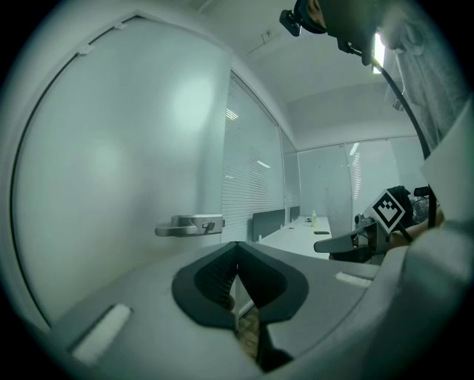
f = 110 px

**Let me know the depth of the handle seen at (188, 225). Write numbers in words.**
thirty-two centimetres

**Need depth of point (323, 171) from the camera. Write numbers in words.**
two hundred two centimetres

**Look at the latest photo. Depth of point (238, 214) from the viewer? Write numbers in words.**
seventy-five centimetres

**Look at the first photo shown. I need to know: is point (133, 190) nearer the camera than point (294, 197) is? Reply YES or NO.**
YES

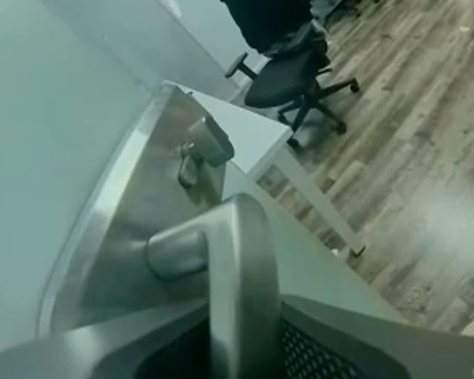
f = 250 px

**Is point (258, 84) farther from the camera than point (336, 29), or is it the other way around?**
point (336, 29)

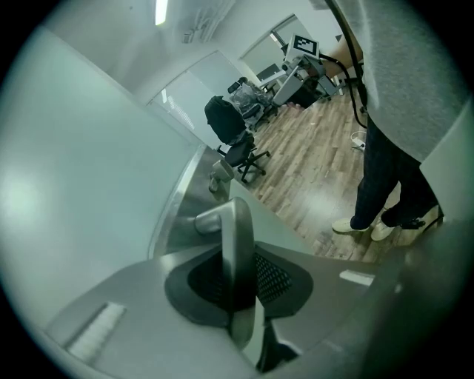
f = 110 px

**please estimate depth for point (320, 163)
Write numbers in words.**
one hundred two centimetres

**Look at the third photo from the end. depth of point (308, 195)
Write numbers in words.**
two hundred nineteen centimetres

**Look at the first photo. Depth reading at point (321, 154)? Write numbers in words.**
two hundred seven centimetres

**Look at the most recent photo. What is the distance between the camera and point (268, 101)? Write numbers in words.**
two hundred nine centimetres

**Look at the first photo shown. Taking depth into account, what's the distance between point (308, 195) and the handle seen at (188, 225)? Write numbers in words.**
two hundred fifty-three centimetres

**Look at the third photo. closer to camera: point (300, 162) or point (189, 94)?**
point (300, 162)

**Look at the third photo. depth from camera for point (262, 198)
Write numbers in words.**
one hundred thirty-three centimetres

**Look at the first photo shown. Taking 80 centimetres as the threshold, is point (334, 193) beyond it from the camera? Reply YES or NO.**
YES

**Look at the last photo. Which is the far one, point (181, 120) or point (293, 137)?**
point (181, 120)

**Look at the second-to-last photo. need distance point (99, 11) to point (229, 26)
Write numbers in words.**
one hundred thirty-one centimetres

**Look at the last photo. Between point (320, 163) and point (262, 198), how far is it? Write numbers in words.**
seventy-seven centimetres

